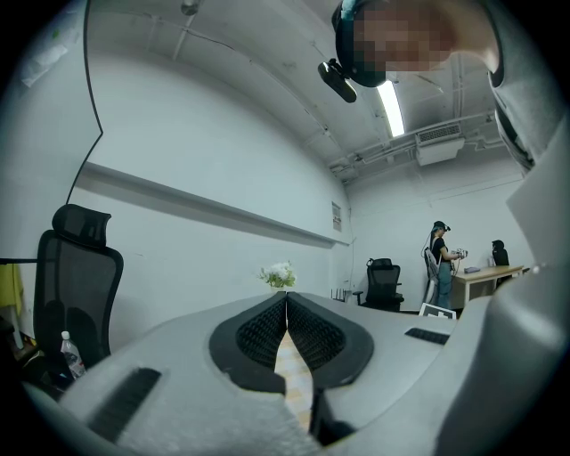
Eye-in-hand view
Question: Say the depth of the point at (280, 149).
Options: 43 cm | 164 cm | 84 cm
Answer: 164 cm

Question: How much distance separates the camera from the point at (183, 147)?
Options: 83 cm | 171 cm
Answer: 83 cm

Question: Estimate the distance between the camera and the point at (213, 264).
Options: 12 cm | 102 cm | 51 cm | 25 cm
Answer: 102 cm

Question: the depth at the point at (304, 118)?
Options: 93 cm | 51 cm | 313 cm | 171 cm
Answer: 171 cm

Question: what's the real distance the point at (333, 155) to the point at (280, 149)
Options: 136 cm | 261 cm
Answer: 136 cm

